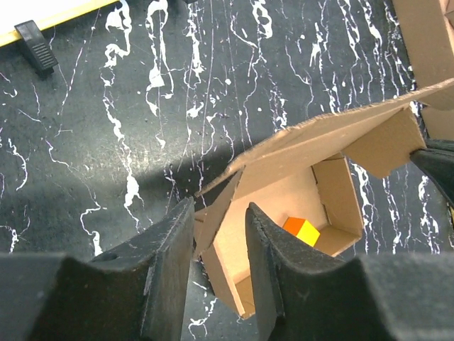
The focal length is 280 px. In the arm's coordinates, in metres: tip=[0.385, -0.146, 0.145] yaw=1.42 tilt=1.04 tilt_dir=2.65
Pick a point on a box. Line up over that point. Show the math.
Box: pixel (306, 180)
Spot straight below the gripper: (154, 201)
Gap right in the picture ≈ 0.190 m
Gap up in the picture ≈ 0.024 m
Picture right, in the arm's axes = (cos(yaw), sin(yaw)) = (cos(1.42), sin(1.42)) = (0.150, 0.989)
Picture up, in the arm's axes = (-sin(yaw), cos(yaw)) = (-0.989, 0.150)
Move = gap right * picture right + gap up * picture up = 0.190 * (0.150, 0.989) + 0.024 * (-0.989, 0.150) = (0.005, 0.192) m
New position = tip + move = (0.385, -0.146) + (0.005, 0.192) = (0.390, 0.046) m
Length of the move = sqrt(0.005^2 + 0.192^2) = 0.192 m
Already lined up (within 0.02 m)? 0.192 >= 0.02, so no
